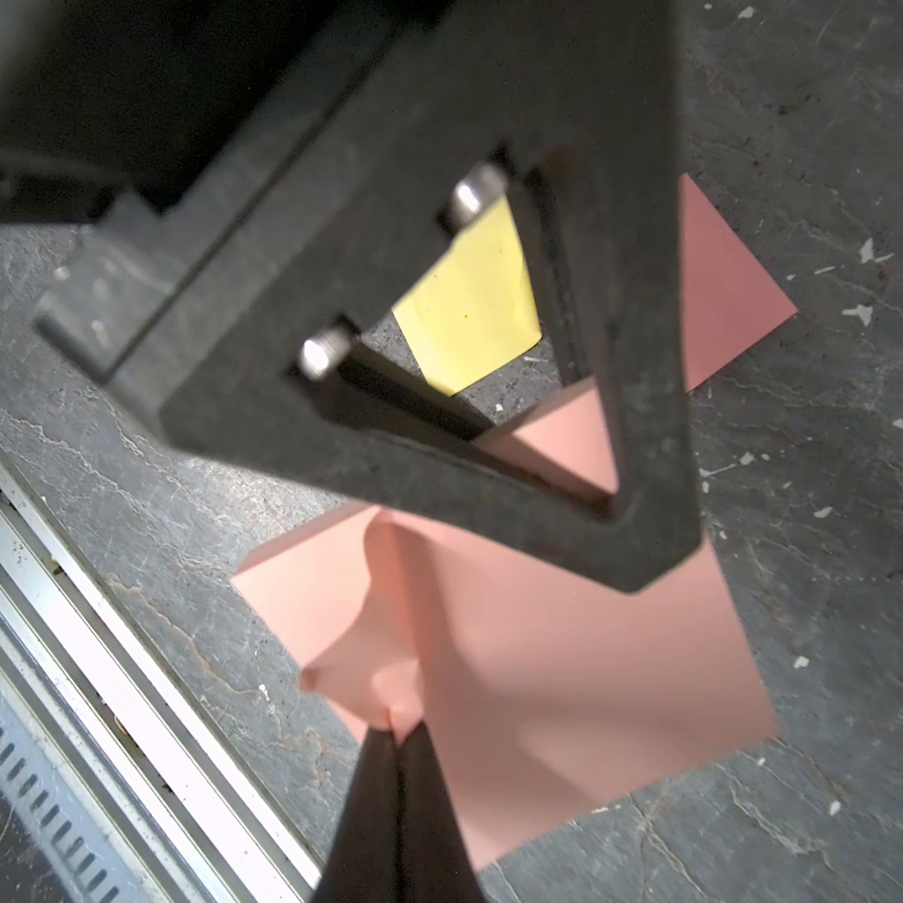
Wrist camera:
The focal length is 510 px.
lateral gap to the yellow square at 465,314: 1.0 inches right.
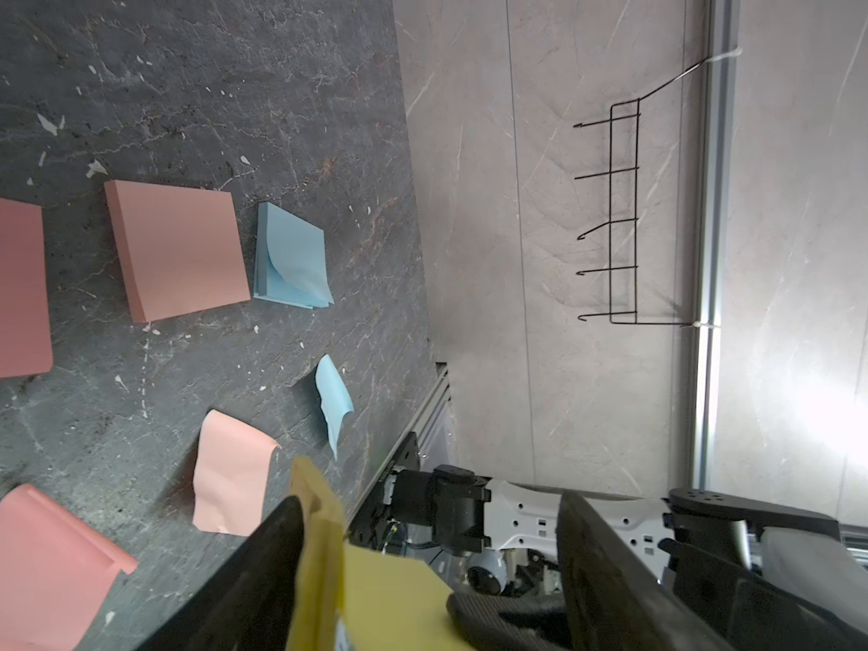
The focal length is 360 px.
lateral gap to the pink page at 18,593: 7.3 inches left.
